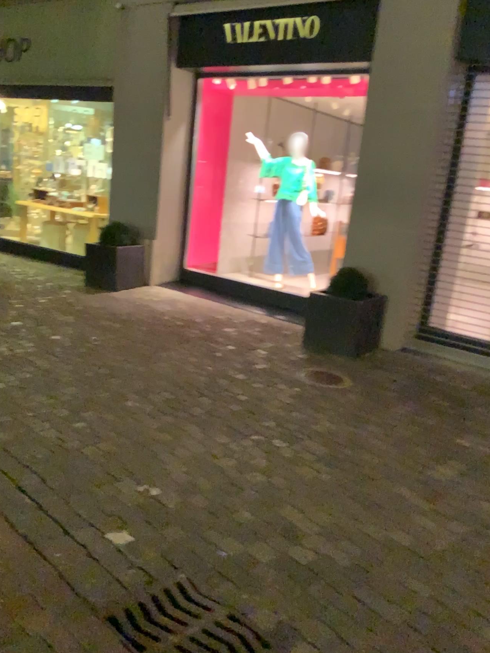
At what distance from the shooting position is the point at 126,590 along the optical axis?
2092mm

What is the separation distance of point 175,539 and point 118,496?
384mm

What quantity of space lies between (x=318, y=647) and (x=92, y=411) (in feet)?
6.56

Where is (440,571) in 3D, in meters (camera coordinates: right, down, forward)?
(0.76, 0.95, 2.37)

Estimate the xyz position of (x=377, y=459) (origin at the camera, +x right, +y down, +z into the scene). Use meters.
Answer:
(0.71, 0.71, 3.25)

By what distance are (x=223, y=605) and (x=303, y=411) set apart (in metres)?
1.83

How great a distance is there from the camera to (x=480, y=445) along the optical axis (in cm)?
357

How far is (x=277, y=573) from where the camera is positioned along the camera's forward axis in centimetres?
227

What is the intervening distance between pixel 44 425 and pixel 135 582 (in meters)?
1.37

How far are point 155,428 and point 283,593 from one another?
1.40m

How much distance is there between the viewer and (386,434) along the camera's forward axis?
3594mm

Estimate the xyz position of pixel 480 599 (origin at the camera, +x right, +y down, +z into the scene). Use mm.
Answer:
(861, 999, 2232)

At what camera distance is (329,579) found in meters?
2.26

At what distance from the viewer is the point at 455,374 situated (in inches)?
194

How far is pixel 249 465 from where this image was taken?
303 cm

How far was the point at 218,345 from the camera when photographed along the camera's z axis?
498 cm

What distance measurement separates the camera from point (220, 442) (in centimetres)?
325
